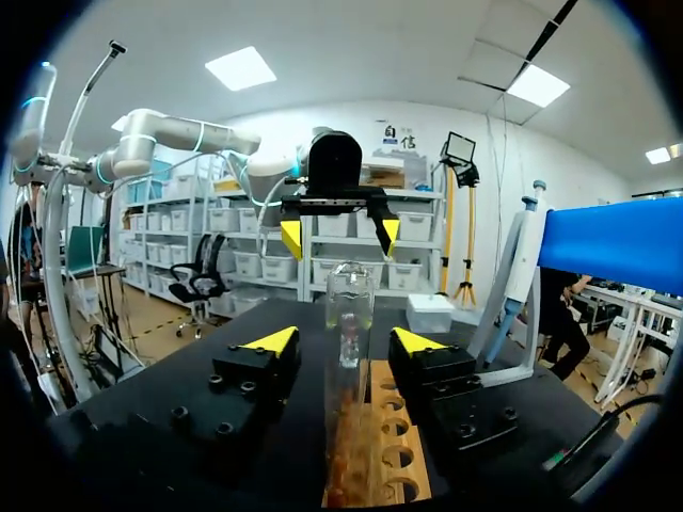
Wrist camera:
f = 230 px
Question: Depth-wise, how much farther is the spot at [289, 276] than the spot at [481, 338]?
Answer: About 5.6 ft.

Question: Depth-wise, how much farther is the spot at [480, 303] than the spot at [467, 171]?
Answer: About 1.4 ft.

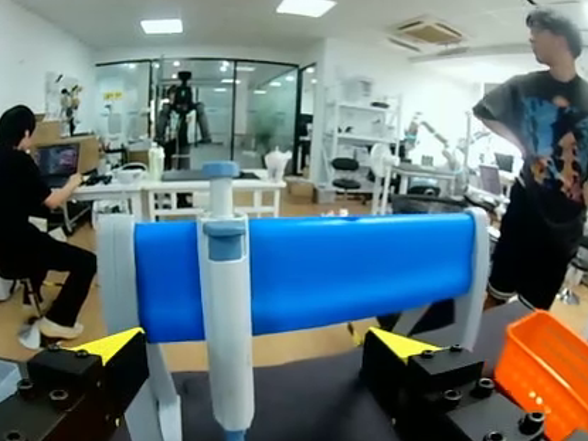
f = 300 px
Question: Depth-wise, how much farther is the spot at [58, 77] than the pipette seen at [225, 338]?
Answer: About 8.9 ft.

Question: Depth-wise, how much farther is the spot at [451, 284] than the blue stand seen at [352, 272]?
Answer: About 0.1 ft.

